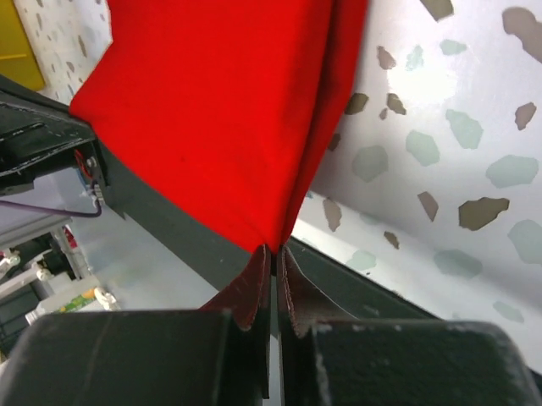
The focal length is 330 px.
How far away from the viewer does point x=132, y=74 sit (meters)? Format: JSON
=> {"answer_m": 0.227}
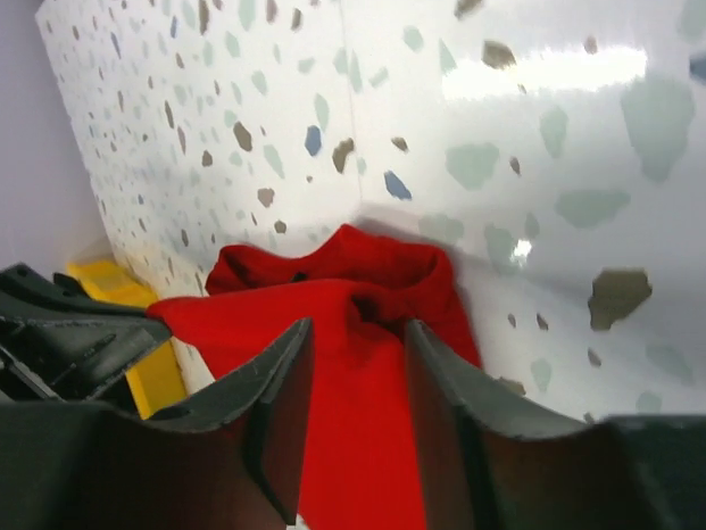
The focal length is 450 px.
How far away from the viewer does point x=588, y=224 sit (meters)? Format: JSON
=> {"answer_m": 0.131}
